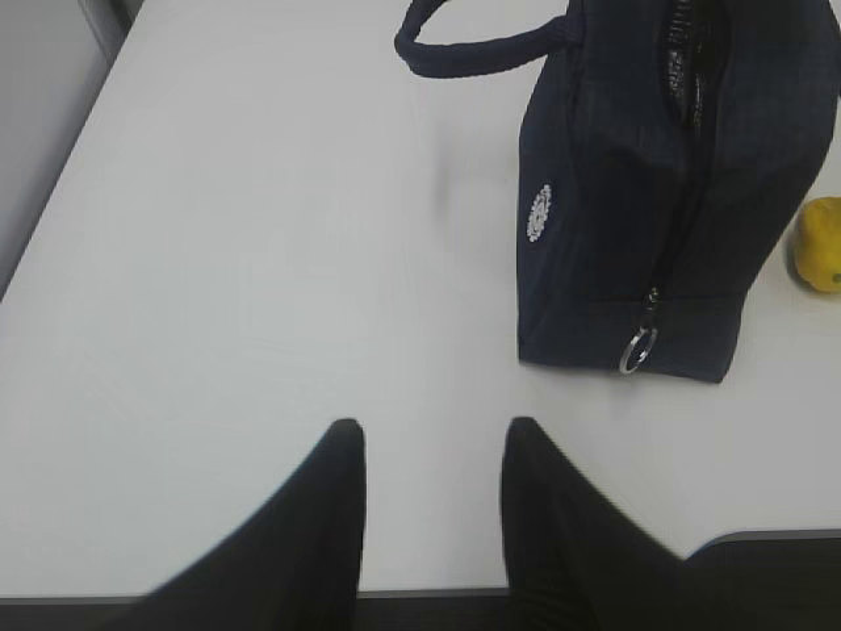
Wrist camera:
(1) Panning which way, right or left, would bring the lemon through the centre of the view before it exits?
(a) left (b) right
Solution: b
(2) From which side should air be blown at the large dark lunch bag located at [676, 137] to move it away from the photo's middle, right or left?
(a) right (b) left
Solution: b
